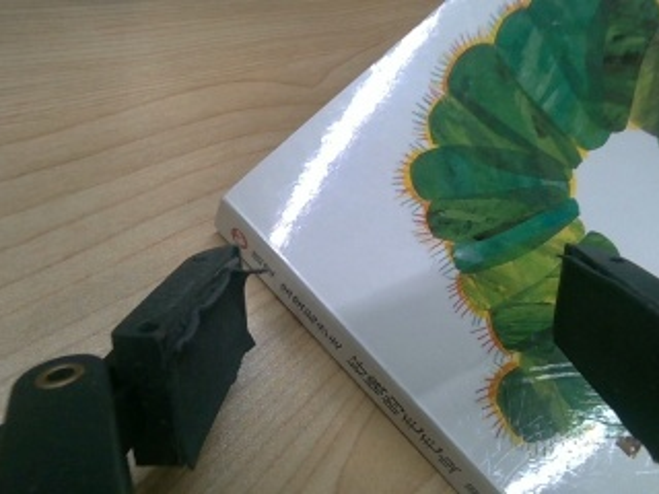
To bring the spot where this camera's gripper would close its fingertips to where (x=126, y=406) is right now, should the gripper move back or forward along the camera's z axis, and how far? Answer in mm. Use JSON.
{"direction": "back", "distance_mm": 51}

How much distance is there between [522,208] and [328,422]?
0.075 m

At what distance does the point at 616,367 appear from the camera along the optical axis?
0.071 metres

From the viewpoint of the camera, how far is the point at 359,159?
11.2 centimetres

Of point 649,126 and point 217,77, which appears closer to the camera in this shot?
point 649,126

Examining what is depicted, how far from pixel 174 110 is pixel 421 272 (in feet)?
0.339

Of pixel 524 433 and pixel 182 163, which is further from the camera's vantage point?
pixel 182 163

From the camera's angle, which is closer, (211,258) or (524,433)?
(211,258)

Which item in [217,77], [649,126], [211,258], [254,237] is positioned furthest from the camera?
[217,77]

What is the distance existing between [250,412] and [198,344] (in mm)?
47

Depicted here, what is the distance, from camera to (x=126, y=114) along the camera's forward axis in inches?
5.77

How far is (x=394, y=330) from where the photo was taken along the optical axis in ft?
0.373

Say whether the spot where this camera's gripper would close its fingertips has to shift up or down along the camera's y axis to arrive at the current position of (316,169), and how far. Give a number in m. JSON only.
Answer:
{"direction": "up", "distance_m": 0.026}

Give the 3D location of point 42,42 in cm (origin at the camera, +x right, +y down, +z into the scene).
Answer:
(-9.3, -6.7, 15.0)

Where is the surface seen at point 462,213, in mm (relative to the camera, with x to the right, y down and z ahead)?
(33, -8, 110)

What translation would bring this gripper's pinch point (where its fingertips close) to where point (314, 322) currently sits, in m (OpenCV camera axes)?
(-0.020, 0.013, 0.009)

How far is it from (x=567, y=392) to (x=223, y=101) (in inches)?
5.68

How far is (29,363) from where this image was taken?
10.3 centimetres

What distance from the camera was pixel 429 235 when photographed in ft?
0.353

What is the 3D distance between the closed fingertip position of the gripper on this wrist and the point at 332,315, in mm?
19

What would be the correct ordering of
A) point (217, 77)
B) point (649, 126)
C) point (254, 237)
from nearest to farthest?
point (254, 237), point (649, 126), point (217, 77)

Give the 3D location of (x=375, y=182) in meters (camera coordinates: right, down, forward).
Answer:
(0.012, -0.016, 0.110)

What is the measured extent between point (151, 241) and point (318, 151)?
54 millimetres

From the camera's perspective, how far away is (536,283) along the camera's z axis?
0.108 m

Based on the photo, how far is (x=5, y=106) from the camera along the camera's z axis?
13.4 cm

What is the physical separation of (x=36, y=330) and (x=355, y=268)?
7.5cm

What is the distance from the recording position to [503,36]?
0.122m
